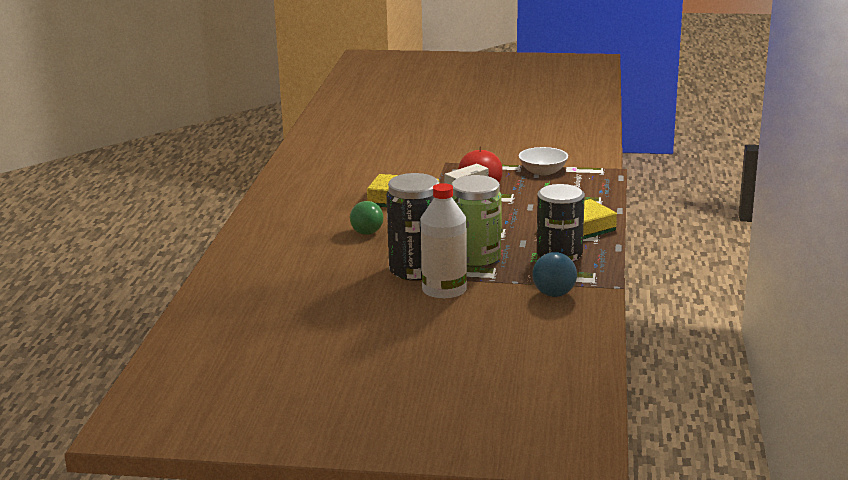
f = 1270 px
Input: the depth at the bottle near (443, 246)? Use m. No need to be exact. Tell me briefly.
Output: Approximately 1.9 metres.
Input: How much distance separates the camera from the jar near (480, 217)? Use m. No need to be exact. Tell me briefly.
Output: About 2.0 metres from the camera.
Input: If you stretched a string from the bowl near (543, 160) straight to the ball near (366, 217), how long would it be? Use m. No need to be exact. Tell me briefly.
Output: About 0.5 metres.
